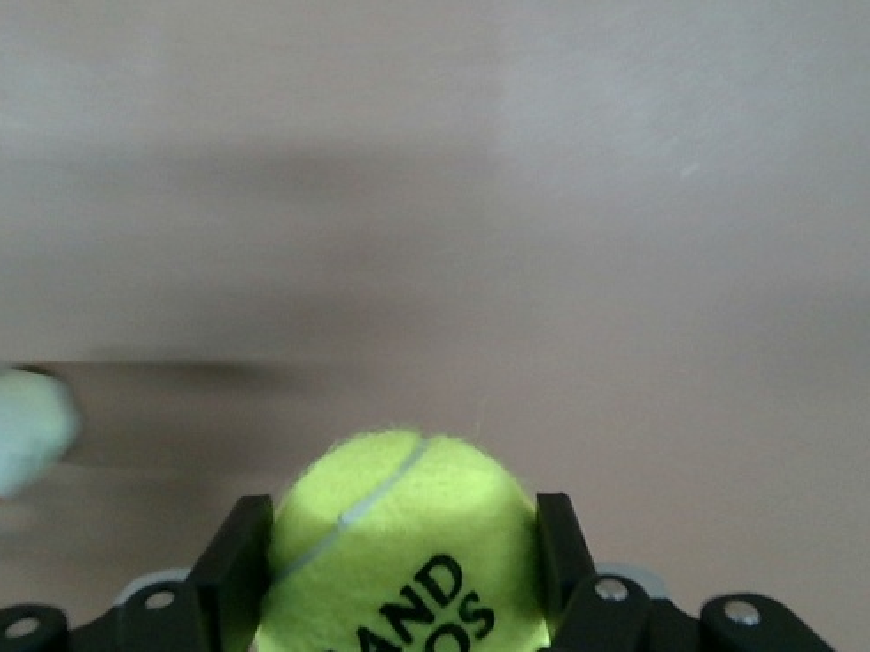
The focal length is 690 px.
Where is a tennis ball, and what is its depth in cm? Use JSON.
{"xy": [403, 553], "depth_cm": 12.3}
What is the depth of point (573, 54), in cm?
41.1
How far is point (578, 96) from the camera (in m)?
0.415
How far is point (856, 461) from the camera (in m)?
0.454
